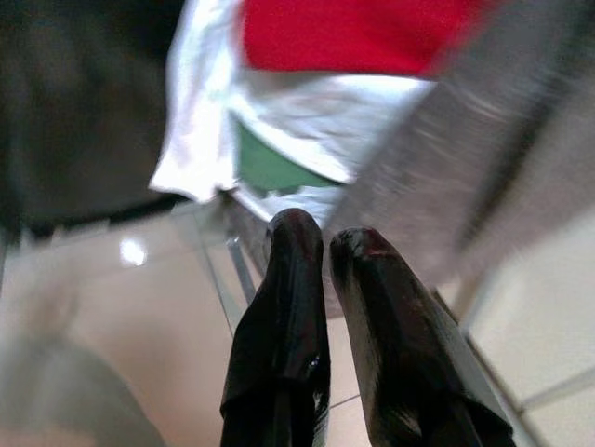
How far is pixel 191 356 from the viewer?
798 mm

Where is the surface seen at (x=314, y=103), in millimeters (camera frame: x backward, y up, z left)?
(-346, 105, -18)

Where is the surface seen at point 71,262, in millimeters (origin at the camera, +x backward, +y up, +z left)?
(-891, -105, 534)

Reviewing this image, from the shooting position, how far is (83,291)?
85.3cm

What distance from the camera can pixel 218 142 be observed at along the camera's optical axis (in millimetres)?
442

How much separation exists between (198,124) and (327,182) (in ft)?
0.53

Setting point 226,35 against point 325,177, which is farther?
point 325,177

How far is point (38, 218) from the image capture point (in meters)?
0.91

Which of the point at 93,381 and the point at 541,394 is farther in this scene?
the point at 93,381

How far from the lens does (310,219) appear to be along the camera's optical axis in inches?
4.03

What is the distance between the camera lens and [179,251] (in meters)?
0.93

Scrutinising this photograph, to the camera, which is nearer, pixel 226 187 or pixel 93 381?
pixel 226 187

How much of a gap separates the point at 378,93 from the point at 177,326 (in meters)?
0.70

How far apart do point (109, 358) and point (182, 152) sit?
22.27 inches

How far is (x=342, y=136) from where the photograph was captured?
1.200 ft

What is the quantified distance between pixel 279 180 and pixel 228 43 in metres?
0.16

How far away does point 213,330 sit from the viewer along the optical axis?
826 millimetres
